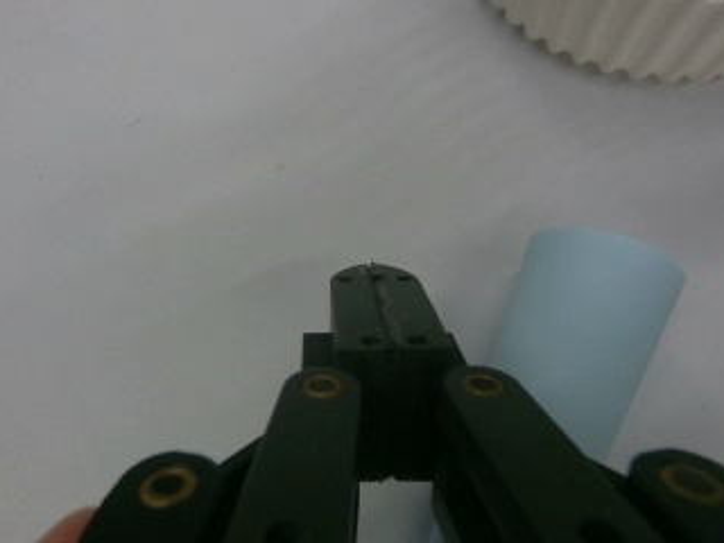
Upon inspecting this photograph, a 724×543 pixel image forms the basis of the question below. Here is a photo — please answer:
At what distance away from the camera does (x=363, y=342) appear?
7.9 centimetres

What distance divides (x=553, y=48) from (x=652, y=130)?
0.116 feet

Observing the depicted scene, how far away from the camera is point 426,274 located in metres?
0.133

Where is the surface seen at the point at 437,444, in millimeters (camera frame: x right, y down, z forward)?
(12, 28, 79)

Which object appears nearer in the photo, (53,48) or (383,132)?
(383,132)

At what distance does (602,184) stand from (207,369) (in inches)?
4.64

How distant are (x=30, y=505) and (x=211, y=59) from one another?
0.475ft

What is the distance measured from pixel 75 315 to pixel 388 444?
0.110 metres

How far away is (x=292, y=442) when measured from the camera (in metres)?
0.060

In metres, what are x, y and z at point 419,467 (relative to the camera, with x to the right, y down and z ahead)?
(0.009, 0.032, 0.081)

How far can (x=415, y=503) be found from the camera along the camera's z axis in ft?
0.368

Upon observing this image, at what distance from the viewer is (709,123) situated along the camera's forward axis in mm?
136

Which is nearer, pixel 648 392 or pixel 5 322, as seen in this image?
pixel 648 392

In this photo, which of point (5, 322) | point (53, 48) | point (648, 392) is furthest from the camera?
point (53, 48)

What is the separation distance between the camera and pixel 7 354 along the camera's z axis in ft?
0.458

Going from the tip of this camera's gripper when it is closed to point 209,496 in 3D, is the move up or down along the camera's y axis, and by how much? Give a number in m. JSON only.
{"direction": "down", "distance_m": 0.018}

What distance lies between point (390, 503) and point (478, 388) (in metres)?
0.052

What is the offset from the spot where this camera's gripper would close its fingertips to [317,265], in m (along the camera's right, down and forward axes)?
(-0.015, -0.009, 0.023)

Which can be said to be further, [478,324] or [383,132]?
[383,132]

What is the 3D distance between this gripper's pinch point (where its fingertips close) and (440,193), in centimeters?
4.3

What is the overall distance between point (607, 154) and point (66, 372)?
6.44 inches

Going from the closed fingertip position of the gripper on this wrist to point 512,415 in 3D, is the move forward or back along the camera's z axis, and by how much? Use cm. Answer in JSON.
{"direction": "back", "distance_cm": 4.8}

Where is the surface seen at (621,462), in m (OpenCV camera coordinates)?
(0.054, 0.040, 0.106)

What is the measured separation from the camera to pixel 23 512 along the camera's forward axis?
0.411ft

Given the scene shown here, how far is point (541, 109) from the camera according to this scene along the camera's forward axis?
0.470 ft

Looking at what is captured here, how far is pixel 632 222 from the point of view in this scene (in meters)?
0.132

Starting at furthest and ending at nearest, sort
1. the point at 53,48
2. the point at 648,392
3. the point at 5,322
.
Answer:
the point at 53,48 → the point at 5,322 → the point at 648,392
